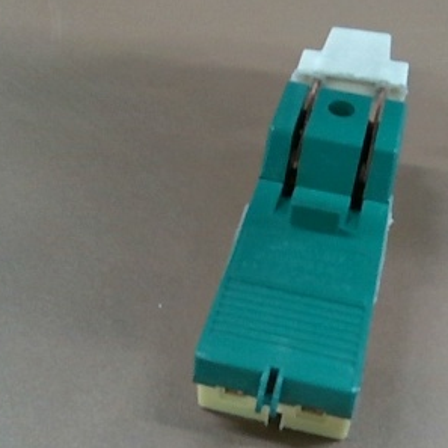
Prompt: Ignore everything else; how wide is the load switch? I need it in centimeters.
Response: 4.4 cm

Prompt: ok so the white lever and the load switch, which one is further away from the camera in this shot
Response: the white lever

